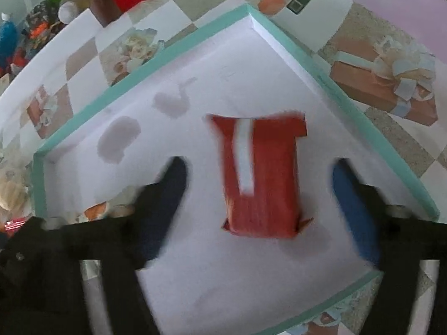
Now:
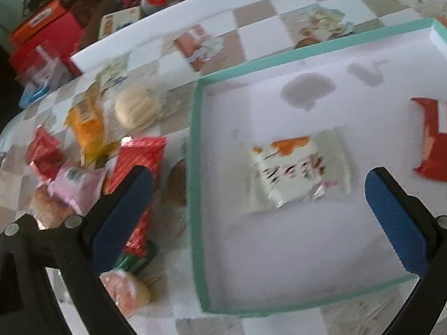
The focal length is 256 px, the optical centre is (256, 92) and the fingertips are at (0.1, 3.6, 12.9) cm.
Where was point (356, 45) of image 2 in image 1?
[158, 69]
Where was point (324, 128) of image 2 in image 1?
[130, 182]
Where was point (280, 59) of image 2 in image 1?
[89, 112]
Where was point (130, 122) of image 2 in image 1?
[6, 206]
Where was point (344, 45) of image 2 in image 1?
[145, 74]
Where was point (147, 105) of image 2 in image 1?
[11, 187]
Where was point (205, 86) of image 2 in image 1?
[43, 157]
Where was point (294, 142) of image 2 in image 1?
[97, 209]
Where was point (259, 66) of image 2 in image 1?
[75, 124]
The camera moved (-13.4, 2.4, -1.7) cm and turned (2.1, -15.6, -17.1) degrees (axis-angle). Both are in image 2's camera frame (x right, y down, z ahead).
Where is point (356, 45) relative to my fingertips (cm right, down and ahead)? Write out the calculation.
Match in image 1: (158, 69)
Lens distortion: too large to triangulate
Estimated depth ≈ 26.4 cm
Right of the camera ≈ 11.0 cm
Down from the camera ≈ -5.3 cm
Offset = (right, down, depth) - fingertips = (11.0, -5.3, 26.4) - (0.1, 3.6, 12.9) = (10.9, -8.9, 13.5) cm
Is that point where the fingertips would close? no
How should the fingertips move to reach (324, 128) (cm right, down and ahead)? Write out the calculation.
Match in image 1: (130, 182)
Lens distortion: too large to triangulate
Estimated depth ≈ 23.2 cm
Right of the camera = (x - centre x) × depth / focal length = (324 - 256) × 23.2 / 256 = 6.2 cm
Down from the camera = (y - centre y) × depth / focal length = (128 - 92) × 23.2 / 256 = 3.3 cm
Offset = (right, down, depth) - fingertips = (6.2, 3.3, 23.2) - (0.1, 3.6, 12.9) = (6.1, -0.3, 10.3) cm
Is that point where the fingertips would close? no
